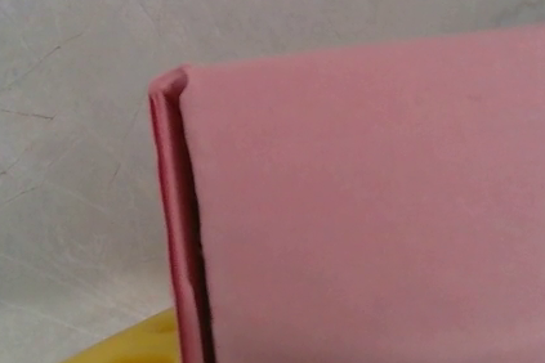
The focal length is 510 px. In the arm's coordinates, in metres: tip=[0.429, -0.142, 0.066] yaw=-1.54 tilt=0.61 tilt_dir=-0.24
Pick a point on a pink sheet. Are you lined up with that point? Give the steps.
Pink sheet: at (409, 224)
Going straight down, the gripper lands at: (195, 293)
Gap right in the picture ≈ 0.005 m
Gap up in the picture ≈ 0.021 m
Picture right, in the arm's axes = (cos(yaw), sin(yaw)) = (cos(-1.54), sin(-1.54)) = (0.031, -1.000)
Picture up, in the arm's axes = (-sin(yaw), cos(yaw)) = (1.000, 0.031)
Move = gap right * picture right + gap up * picture up = 0.005 * (0.031, -1.000) + 0.021 * (1.000, 0.031) = (0.021, -0.004) m
New position = tip + move = (0.429, -0.142) + (0.021, -0.004) = (0.450, -0.146) m
Length of the move = sqrt(0.021^2 + (-0.004)^2) = 0.021 m
Lined up (within 0.02 m)? 0.021 >= 0.02, so no
